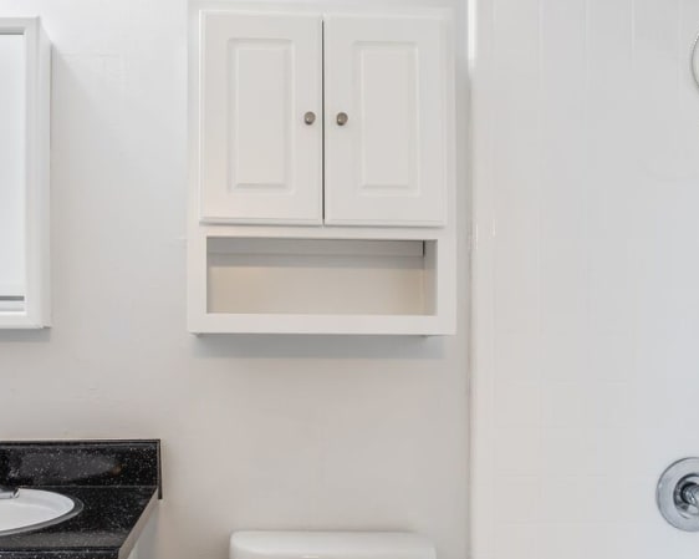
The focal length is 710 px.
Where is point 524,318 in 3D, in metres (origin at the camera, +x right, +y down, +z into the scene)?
(0.39, 0.09, 1.66)

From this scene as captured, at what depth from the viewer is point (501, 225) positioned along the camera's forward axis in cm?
167

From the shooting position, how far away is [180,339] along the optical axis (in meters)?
1.57

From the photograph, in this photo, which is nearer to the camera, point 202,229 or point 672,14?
point 202,229

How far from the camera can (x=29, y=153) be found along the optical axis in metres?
1.46

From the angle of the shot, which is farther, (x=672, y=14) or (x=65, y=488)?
(x=672, y=14)

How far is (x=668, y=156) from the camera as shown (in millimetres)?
1735

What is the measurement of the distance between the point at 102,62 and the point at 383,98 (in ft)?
2.11

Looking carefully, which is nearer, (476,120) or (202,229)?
(202,229)

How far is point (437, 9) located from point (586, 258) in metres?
0.64

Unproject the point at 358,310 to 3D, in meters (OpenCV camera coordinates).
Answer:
(0.02, 0.07, 1.62)

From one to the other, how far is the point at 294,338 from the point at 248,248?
0.23m

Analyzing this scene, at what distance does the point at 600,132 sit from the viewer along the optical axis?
67.5 inches

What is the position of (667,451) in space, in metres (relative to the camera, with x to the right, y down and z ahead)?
(0.72, 0.40, 1.68)

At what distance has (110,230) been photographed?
5.14 feet

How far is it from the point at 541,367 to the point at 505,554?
0.43 meters

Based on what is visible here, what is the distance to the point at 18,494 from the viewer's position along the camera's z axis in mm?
1360

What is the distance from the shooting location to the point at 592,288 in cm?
169

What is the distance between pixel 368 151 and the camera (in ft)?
4.84

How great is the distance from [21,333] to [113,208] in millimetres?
349

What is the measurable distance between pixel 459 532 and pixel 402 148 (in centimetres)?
87
